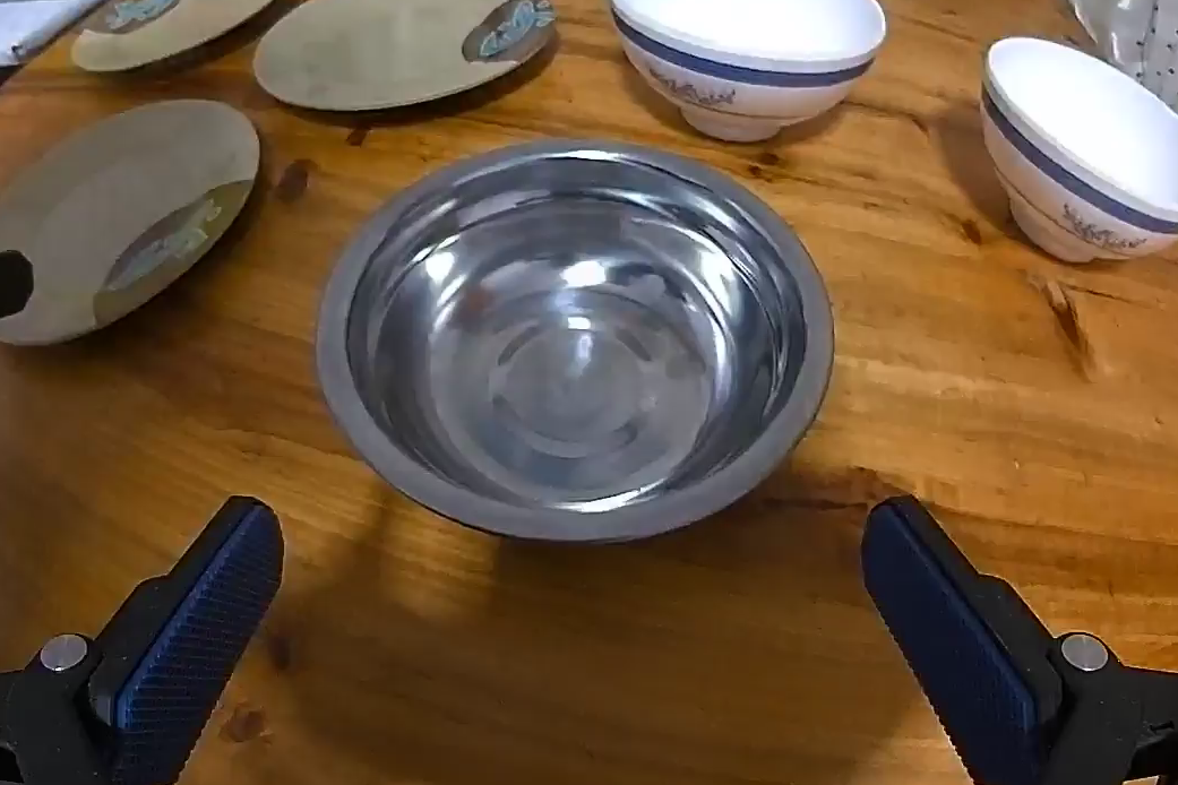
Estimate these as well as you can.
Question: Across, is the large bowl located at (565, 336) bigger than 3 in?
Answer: Yes

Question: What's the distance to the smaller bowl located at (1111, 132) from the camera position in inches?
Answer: 9

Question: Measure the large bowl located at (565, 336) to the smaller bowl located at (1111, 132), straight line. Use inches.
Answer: 10

